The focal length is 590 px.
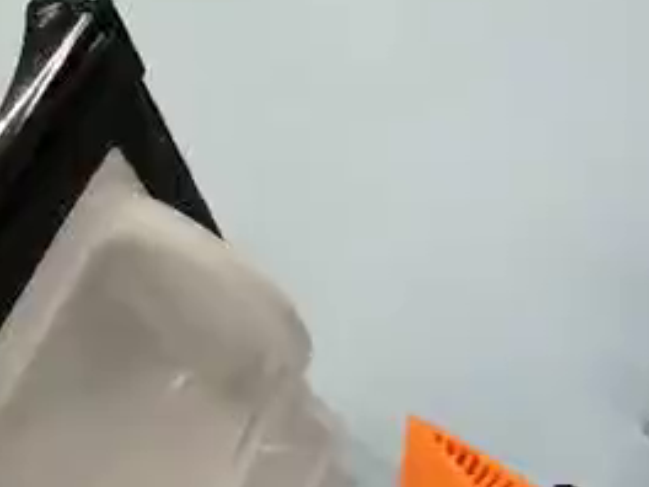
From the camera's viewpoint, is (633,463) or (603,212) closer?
(633,463)

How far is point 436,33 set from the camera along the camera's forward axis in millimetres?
1316

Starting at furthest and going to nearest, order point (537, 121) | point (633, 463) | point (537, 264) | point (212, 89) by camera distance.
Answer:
point (212, 89)
point (537, 121)
point (537, 264)
point (633, 463)

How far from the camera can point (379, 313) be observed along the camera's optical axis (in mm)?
1010

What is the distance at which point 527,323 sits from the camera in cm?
98.4

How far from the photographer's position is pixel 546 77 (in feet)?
4.017

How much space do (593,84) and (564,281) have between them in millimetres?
396

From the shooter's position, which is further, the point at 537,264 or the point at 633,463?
the point at 537,264

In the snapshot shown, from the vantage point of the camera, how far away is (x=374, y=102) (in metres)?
1.246

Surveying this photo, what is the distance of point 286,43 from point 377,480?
0.950 m

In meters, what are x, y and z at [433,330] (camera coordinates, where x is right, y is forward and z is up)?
(0.166, 0.988, -0.141)

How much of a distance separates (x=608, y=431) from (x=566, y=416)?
0.052m

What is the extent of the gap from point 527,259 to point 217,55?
804 mm

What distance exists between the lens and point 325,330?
3.289 feet

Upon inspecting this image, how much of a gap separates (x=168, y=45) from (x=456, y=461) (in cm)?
143.6

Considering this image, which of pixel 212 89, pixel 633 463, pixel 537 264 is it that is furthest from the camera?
pixel 212 89

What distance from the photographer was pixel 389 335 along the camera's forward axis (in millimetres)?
988

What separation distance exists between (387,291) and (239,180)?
379 mm

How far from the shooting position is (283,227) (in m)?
1.121

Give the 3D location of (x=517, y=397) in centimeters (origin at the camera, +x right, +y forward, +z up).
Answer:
(27.1, 91.9, -22.6)

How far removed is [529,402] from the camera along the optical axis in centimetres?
91.4

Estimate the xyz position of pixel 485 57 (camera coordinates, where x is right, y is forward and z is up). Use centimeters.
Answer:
(29.2, 126.9, 34.9)

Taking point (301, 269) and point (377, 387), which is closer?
point (377, 387)
